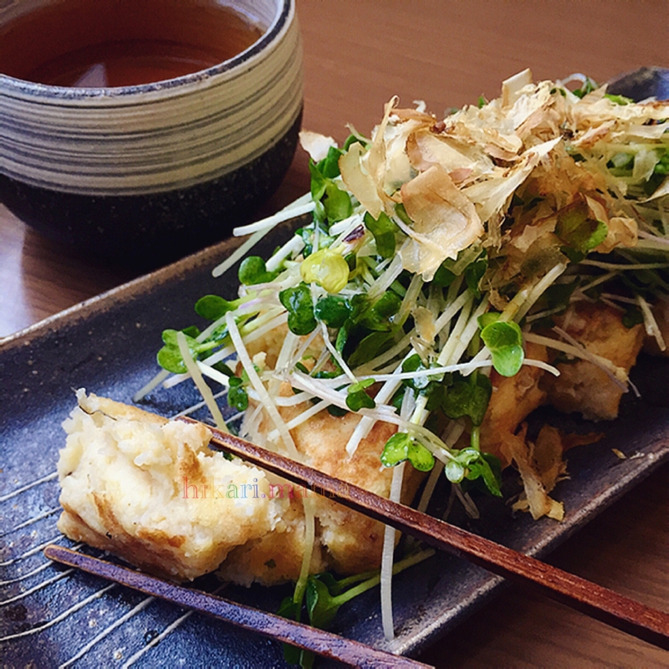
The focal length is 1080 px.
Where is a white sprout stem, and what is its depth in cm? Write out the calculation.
Position in the image: (389, 558)
Endpoints: (385, 638), (399, 464)
Size in pixels = sqrt((399 - 385)^2 + (638 - 464)^2) = 175 px
True size ≈ 3.9 cm
Depth = focal length * true size / size in pixels = 1080 * 3.9 / 175 = 24.1 cm
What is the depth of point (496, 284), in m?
0.266
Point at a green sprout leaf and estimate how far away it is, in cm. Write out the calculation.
Position in the image: (504, 346)
Endpoints: (496, 321), (513, 375)
Size in pixels = sqrt((513 - 496)^2 + (375 - 321)^2) = 57 px
True size ≈ 1.3 cm
Depth = focal length * true size / size in pixels = 1080 * 1.3 / 57 = 24.6 cm
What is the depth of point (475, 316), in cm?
26.4
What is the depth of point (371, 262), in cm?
27.2
